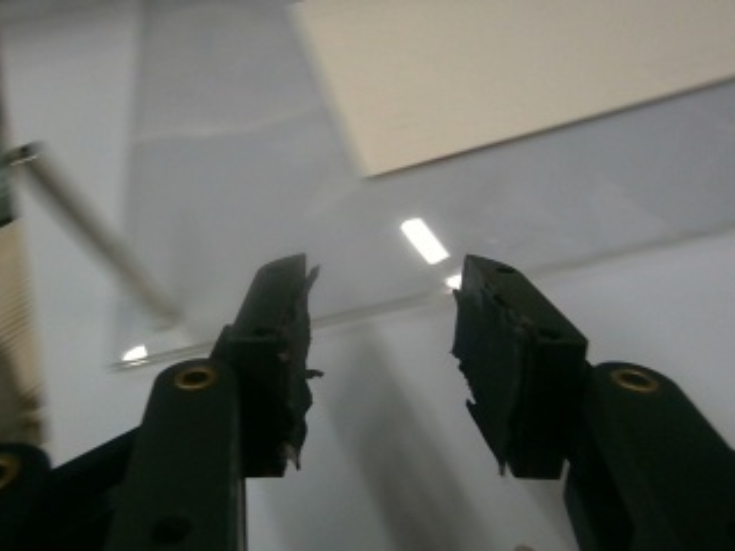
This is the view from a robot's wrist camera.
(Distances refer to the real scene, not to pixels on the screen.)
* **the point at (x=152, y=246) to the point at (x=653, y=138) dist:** 18 centimetres
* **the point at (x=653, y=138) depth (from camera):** 18 centimetres
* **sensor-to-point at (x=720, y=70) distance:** 20 centimetres
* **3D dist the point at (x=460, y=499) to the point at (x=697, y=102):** 17 centimetres
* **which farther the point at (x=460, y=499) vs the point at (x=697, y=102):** The point at (x=697, y=102)
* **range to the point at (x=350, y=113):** 20 centimetres
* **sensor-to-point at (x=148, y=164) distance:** 21 centimetres
